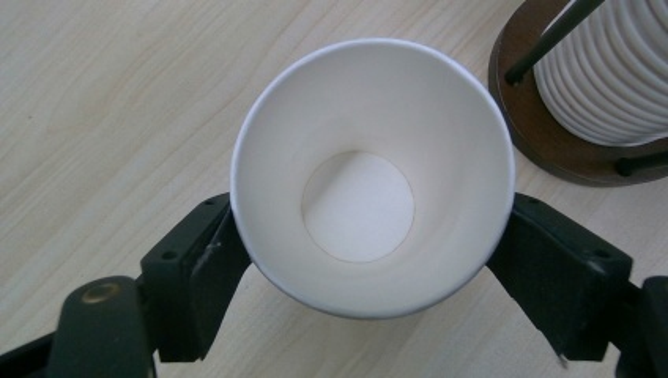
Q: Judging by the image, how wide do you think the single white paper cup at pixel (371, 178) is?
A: Something like 6 cm.
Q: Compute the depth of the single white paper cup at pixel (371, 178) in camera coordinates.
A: That's 14 cm.
